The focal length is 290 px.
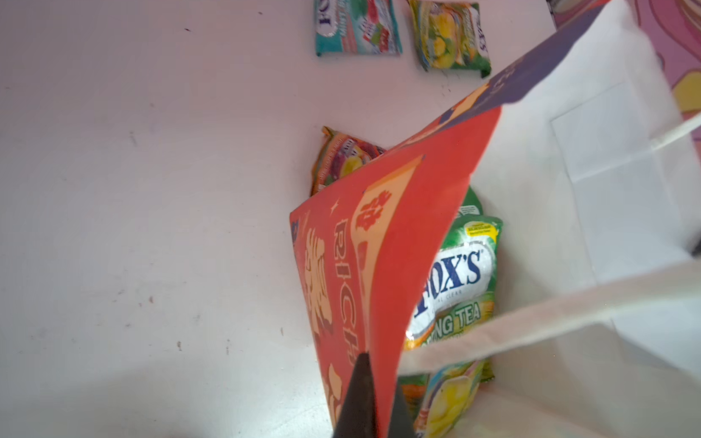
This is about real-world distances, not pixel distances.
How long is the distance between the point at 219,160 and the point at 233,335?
8.75 inches

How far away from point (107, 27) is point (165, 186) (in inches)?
9.10

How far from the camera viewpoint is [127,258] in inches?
14.85

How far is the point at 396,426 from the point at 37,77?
1.864 ft

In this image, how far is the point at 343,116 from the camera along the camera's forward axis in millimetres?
456

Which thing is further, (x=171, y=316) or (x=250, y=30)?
(x=250, y=30)

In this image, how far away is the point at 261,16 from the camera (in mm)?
458

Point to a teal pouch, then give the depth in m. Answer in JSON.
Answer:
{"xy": [355, 20], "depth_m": 0.447}

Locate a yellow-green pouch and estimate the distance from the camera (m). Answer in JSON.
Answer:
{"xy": [450, 33], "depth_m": 0.472}

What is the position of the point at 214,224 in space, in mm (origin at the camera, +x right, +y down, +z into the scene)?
(-181, 7, 397)

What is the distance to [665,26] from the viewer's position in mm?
457

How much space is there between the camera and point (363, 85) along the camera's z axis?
47.2 centimetres

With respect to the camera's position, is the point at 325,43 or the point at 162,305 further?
the point at 325,43

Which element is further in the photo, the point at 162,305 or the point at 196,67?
the point at 196,67

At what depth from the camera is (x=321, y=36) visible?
44.2cm

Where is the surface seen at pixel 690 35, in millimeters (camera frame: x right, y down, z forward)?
(567, -287, 430)

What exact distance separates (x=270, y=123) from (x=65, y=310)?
12.79 inches

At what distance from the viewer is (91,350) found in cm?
35.9

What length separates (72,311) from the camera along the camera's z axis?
1.184 ft
